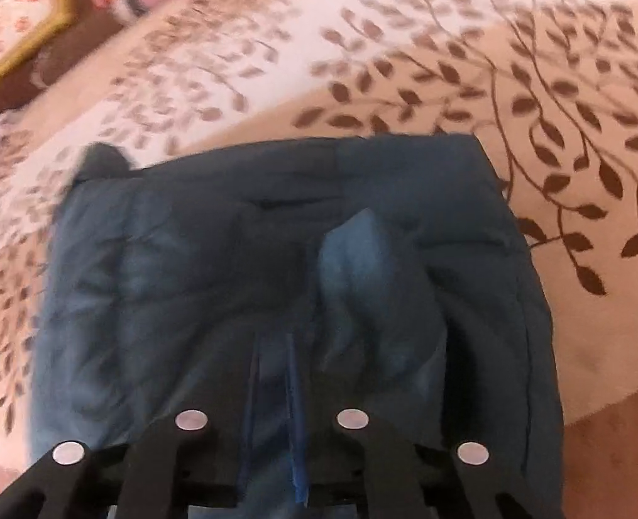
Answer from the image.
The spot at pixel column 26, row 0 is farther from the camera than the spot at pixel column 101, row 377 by 57.6 centimetres.
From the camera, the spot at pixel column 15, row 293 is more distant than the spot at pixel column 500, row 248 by 24.8 centimetres.
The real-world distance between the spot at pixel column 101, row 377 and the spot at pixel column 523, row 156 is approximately 28.5 centimetres.
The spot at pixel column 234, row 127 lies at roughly 36.2 centimetres from the camera.
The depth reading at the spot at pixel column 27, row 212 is 47.6 centimetres.
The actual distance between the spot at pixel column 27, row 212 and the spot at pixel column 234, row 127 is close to 38.8 centimetres.
